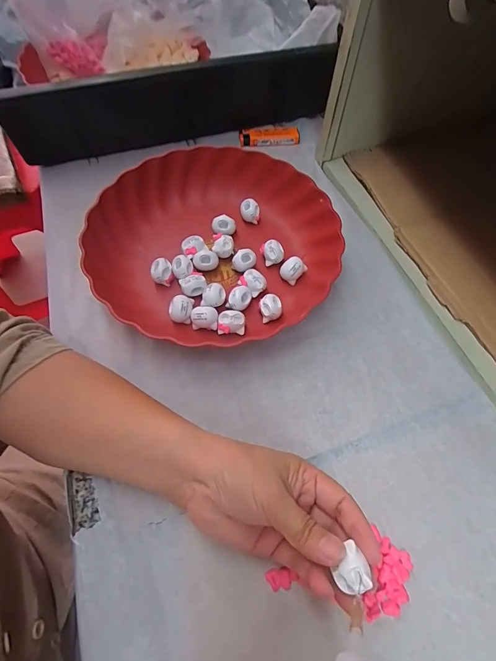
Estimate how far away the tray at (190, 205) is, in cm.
36.5
